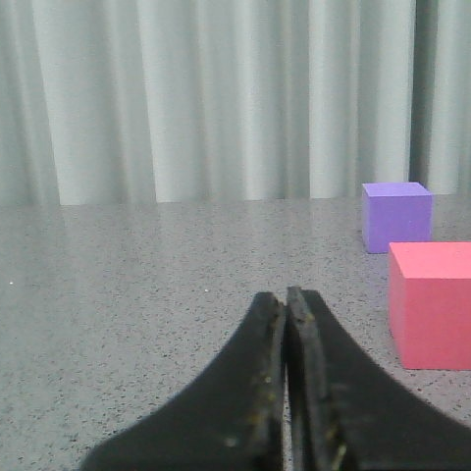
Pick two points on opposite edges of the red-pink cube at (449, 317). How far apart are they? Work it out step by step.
Physical size ≈ 8.2 cm
Edges: (449, 242), (449, 369)
Size in the image = 369 - 242 = 127 px
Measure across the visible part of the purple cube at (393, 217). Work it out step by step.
Physical size ≈ 6.6 cm
Edges: (363, 217), (431, 217)
Size in the image = 431 - 363 = 68 px
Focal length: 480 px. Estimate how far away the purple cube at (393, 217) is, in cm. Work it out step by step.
Distance from the camera = focal length * physical size / size in the image = 480 * 6.6 / 68 = 46.6 cm
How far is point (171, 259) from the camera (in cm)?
48.8
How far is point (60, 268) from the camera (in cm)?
47.9
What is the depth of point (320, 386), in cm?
7.7
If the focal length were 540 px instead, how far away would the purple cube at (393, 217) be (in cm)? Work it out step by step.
Distance from the camera = focal length * physical size / size in the image = 540 * 6.6 / 68 = 52.4 cm
